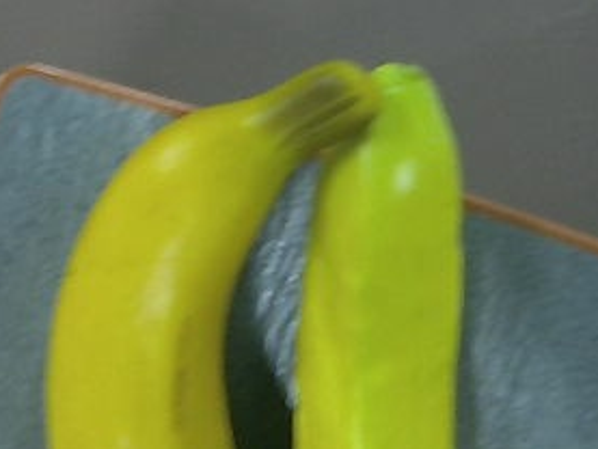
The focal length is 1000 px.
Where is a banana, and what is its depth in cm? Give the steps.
Position in the image: (383, 279)
Opposite edges: (297, 363), (457, 357)
Span in the image = sqrt((457 - 297)^2 + (363 - 357)^2) = 160 px
Physical span: about 3.9 cm
Depth = focal length * physical span / span in the image = 1000 * 3.9 / 160 = 24.4 cm
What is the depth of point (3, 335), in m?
0.251
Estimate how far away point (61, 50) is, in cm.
32.7
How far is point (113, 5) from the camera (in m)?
0.332
